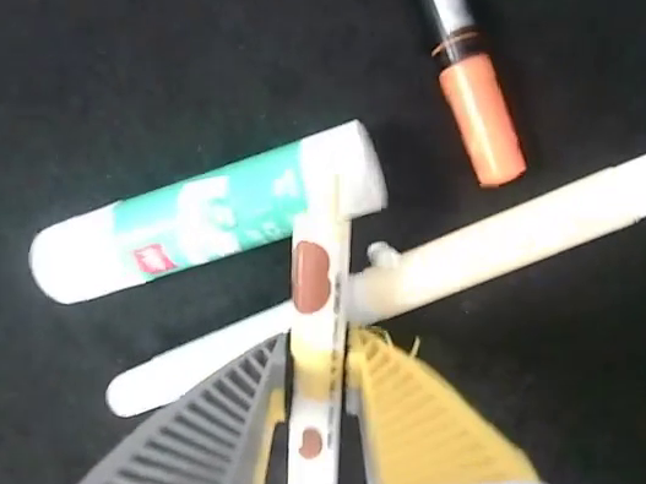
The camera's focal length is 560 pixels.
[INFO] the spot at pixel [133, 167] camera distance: 15.4 cm
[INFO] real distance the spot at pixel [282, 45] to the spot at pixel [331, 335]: 7.4 cm
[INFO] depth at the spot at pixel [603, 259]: 13.5 cm
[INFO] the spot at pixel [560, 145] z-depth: 13.2 cm
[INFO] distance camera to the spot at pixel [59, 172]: 15.9 cm
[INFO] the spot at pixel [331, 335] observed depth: 11.9 cm
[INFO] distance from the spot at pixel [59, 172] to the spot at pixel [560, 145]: 13.4 cm
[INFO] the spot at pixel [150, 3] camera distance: 14.6 cm
